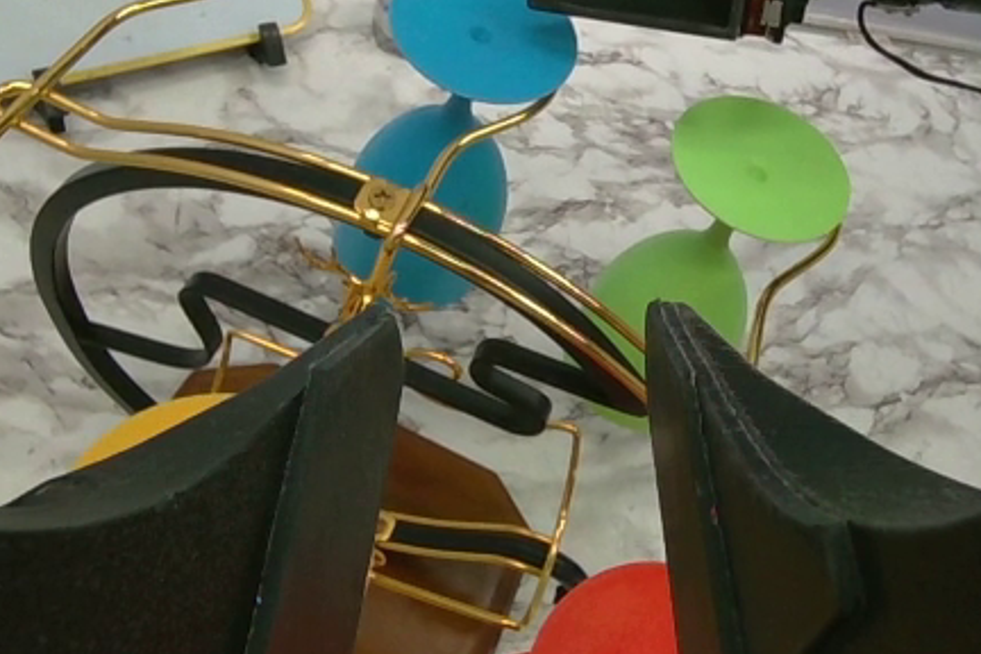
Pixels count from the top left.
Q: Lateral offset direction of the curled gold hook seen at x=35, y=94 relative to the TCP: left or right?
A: left
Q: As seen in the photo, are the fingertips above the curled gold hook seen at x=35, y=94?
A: no
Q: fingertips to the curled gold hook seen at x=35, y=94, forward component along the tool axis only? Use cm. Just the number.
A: 12.7
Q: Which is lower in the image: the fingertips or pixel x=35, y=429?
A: pixel x=35, y=429
